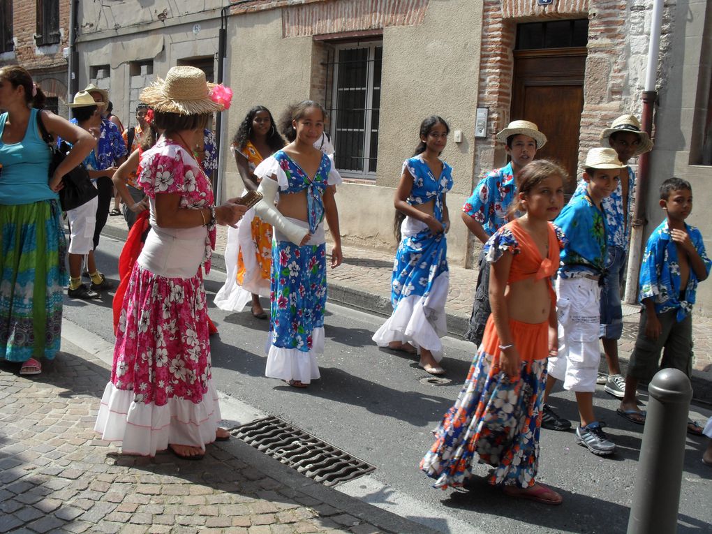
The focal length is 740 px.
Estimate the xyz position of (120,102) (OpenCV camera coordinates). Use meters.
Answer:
(-5.56, -3.89, 17.45)

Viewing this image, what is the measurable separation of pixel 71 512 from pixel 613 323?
389 cm

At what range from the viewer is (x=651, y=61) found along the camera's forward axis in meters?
7.76

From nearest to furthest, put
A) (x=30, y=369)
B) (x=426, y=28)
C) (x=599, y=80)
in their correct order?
(x=30, y=369)
(x=599, y=80)
(x=426, y=28)

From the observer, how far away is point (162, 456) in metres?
3.75

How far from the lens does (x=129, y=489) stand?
334 cm

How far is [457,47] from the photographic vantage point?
32.4 feet

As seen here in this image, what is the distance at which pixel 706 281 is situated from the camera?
7.46m

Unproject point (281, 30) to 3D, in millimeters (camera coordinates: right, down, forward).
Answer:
(-1269, -4041, 12633)

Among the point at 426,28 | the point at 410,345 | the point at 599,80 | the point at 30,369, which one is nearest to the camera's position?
the point at 30,369

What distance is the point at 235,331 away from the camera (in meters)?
6.75

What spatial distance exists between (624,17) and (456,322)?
396 centimetres

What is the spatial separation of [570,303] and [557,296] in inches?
4.6

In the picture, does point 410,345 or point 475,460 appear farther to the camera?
point 410,345

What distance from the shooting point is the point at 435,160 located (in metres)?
5.89

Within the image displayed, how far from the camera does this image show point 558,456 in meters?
4.23

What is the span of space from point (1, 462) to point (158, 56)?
13827 mm

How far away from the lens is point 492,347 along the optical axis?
3.54 m

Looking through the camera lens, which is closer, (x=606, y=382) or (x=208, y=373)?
(x=208, y=373)

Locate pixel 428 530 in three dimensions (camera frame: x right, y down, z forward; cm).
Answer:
(32, 115, 322)

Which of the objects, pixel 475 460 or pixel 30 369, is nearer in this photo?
pixel 475 460

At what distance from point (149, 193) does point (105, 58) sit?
15.8m

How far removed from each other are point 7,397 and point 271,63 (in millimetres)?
9578
